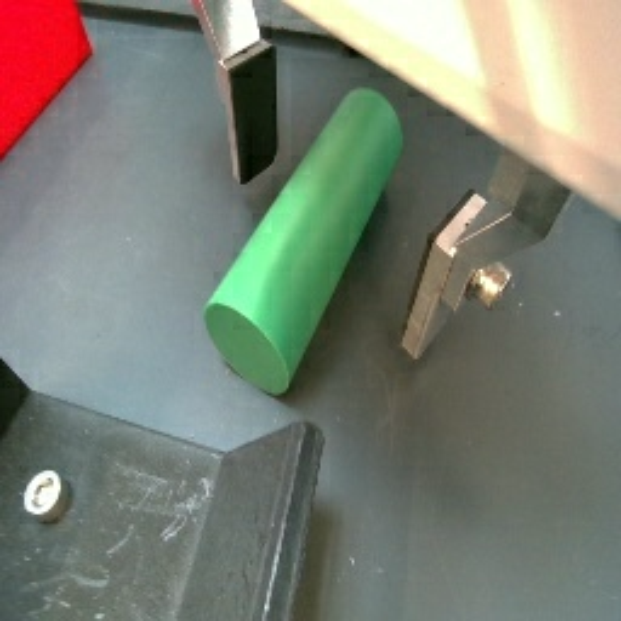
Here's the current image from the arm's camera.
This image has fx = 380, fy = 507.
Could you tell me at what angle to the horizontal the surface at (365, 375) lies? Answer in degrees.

about 0 deg

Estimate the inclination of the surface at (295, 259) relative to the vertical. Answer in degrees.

about 66 deg

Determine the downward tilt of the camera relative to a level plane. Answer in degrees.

about 52 deg

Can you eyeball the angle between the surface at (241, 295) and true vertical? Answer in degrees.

about 86 deg

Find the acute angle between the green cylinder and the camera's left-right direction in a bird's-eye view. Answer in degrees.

about 61 deg

